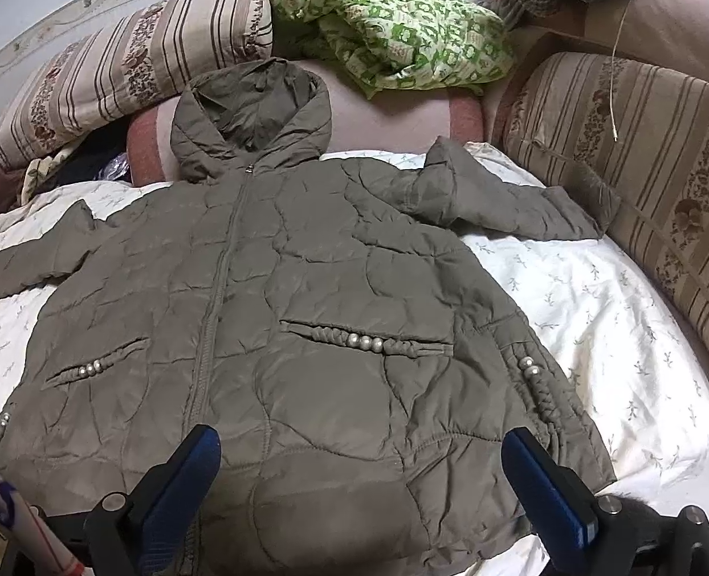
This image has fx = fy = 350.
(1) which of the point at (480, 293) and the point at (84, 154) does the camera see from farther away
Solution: The point at (84, 154)
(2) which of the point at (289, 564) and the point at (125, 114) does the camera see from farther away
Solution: The point at (125, 114)
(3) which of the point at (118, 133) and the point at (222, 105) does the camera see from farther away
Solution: The point at (118, 133)
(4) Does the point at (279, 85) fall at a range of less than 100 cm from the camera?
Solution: Yes
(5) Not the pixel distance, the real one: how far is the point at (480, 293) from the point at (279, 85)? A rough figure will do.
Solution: 56 cm
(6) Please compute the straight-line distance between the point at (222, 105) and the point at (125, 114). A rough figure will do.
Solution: 27 cm
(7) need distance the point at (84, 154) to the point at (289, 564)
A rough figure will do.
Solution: 93 cm
